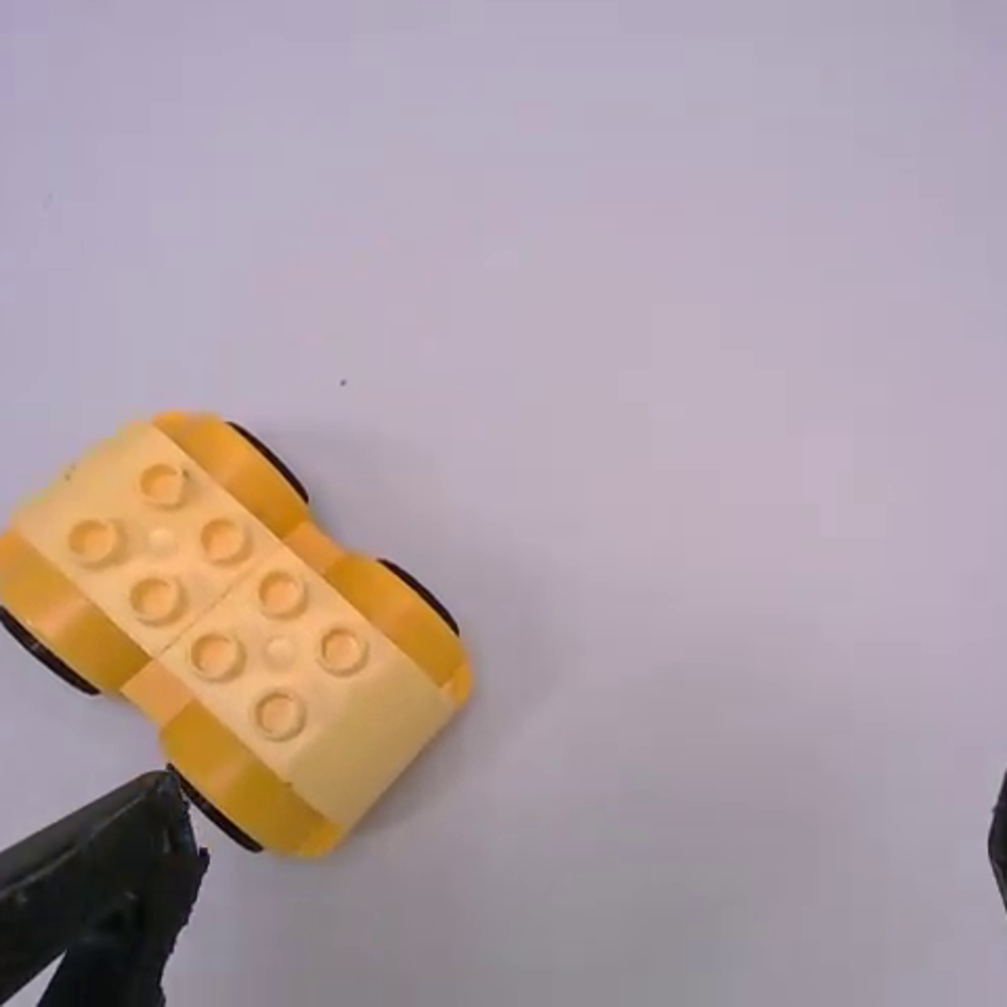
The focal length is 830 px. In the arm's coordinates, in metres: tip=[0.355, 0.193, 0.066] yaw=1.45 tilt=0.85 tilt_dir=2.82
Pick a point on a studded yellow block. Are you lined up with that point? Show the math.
Studded yellow block: pixel (173, 571)
Spot straight below the gripper: (496, 826)
Error right in the picture: about -0.067 m
Error up in the picture: about 0.045 m
Picture right, in the arm's axes = (cos(yaw), sin(yaw)) = (cos(1.45), sin(1.45)) = (0.121, 0.993)
Picture up, in the arm's axes = (-sin(yaw), cos(yaw)) = (-0.993, 0.121)
Move = error right * picture right + error up * picture up = -0.067 * (0.121, 0.993) + 0.045 * (-0.993, 0.121) = (-0.053, -0.061) m
Goal = tip + move = (0.355, 0.193) + (-0.053, -0.061) = (0.302, 0.132) m
Distance to move = sqrt((-0.053)^2 + (-0.061)^2) = 0.081 m
Lined up (within 0.02 m)? 0.081 >= 0.02, so no
